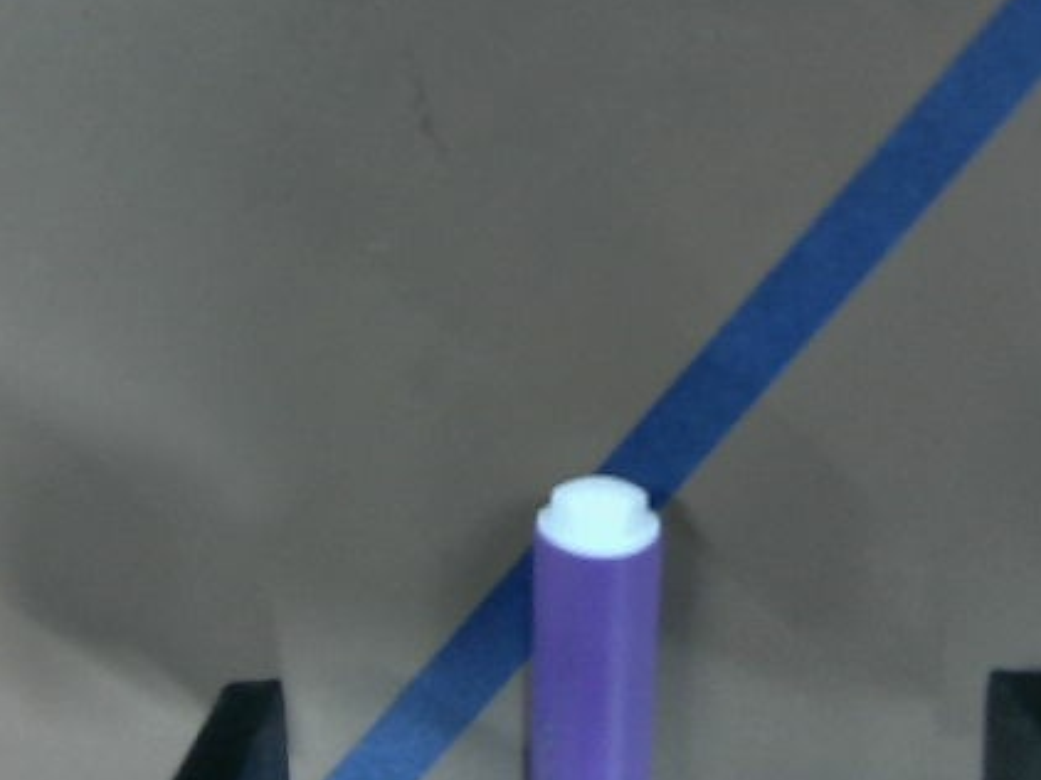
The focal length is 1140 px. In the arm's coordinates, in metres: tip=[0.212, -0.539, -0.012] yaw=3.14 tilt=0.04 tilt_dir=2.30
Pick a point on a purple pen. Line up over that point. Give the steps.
Purple pen: pixel (600, 684)
Spot straight below the gripper: (628, 701)
Error right in the picture ≈ -0.005 m
Error up in the picture ≈ 0.011 m
Picture right, in the arm's axes = (cos(yaw), sin(yaw)) = (cos(3.14), sin(3.14)) = (-1.000, 0.002)
Picture up, in the arm's axes = (-sin(yaw), cos(yaw)) = (-0.002, -1.000)
Move = error right × picture right + error up × picture up = -0.005 × (-1.000, 0.002) + 0.011 × (-0.002, -1.000) = (0.005, -0.011) m
Target = tip + move = (0.212, -0.539) + (0.005, -0.011) = (0.217, -0.550) m
Length of the move = √(0.005² + (-0.011)²) = 0.012 m
Lined up before moving (within 0.02 m)? 0.012 < 0.02, so yes
